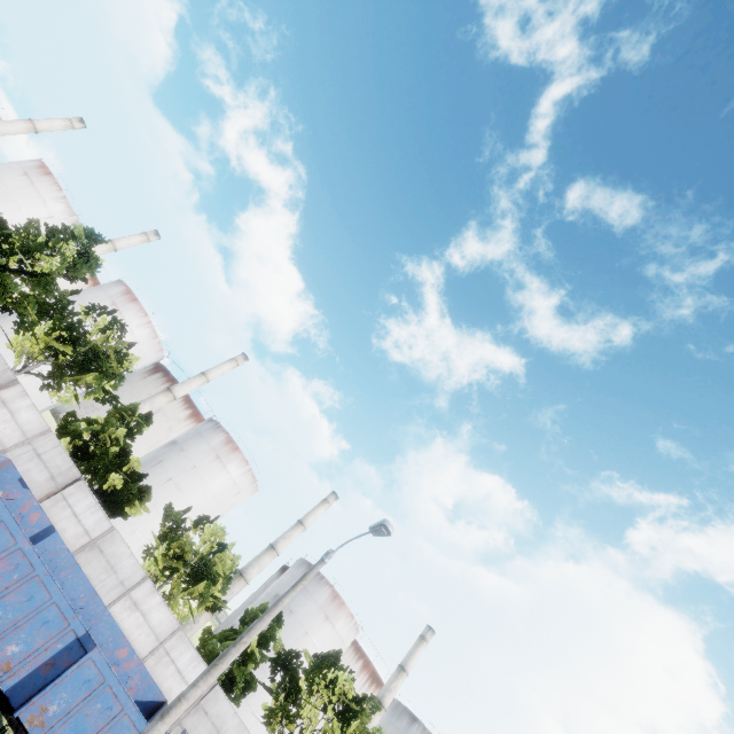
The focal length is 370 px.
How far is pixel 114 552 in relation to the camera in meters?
17.6

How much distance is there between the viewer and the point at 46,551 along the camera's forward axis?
14.6 m

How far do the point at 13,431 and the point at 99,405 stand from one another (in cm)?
7360

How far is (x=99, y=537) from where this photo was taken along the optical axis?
1739 centimetres

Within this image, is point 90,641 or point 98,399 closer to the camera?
point 90,641

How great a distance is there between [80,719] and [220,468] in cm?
3912

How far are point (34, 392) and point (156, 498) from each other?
19796mm

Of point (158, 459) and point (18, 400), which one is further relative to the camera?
point (158, 459)

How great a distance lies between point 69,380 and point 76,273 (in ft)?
24.1

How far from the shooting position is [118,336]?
2420 centimetres

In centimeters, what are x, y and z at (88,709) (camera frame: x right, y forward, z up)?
(-815, 1076, -1004)

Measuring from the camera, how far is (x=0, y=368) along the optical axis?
18078 millimetres

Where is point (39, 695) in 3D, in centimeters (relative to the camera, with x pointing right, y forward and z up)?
(-928, 1040, -931)

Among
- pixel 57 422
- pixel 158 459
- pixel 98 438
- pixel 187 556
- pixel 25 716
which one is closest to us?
pixel 25 716

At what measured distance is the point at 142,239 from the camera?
2186 inches

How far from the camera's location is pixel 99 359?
1006 inches

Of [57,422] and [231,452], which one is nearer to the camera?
[231,452]

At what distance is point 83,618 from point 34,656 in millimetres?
4335

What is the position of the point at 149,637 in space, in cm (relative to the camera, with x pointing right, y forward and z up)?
(-1013, 1711, -1259)

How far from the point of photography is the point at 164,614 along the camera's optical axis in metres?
17.6

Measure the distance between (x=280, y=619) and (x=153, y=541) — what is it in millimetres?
27915

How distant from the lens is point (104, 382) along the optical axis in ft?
78.3

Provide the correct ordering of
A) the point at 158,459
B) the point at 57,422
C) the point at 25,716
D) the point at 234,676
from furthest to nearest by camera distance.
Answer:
the point at 57,422 > the point at 158,459 > the point at 234,676 > the point at 25,716
